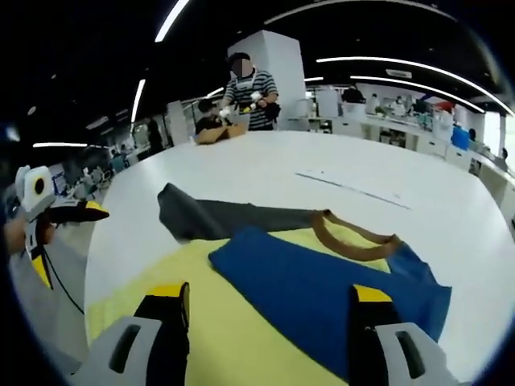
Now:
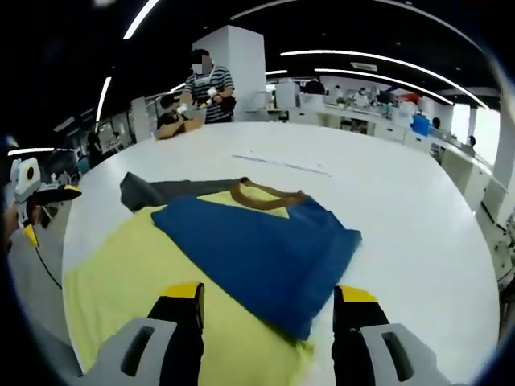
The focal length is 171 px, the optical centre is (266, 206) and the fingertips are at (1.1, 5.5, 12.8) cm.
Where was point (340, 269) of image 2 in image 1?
[437, 334]
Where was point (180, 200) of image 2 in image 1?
[248, 236]
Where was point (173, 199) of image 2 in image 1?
[237, 233]
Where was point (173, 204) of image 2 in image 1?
[238, 240]
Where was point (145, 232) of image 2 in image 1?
[199, 275]
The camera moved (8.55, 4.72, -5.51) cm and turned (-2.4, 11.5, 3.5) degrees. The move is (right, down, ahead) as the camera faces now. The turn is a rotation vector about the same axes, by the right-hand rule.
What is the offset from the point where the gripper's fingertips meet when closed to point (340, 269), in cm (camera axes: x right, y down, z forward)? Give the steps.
In image 1: (437, 334)
Lens distortion: too large to triangulate
Depth by eye ≈ 15.3 cm
Right of the camera ≈ 7.6 cm
Down from the camera ≈ 6.4 cm
From the fingertips = (right, down, depth) - fingertips = (7.6, 6.4, 15.3) - (1.1, 5.5, 12.8) = (6.5, 0.9, 2.5) cm
If I closed now, would that point be between the fingertips? no
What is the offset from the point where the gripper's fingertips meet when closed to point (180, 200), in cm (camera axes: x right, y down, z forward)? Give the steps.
In image 1: (248, 236)
Lens distortion: too large to triangulate
Depth by eye ≈ 26.8 cm
Right of the camera ≈ -14.7 cm
Down from the camera ≈ -1.0 cm
From the fingertips = (right, down, depth) - fingertips = (-14.7, -1.0, 26.8) - (1.1, 5.5, 12.8) = (-15.8, -6.5, 14.0) cm
If I closed now, would that point be between the fingertips? no
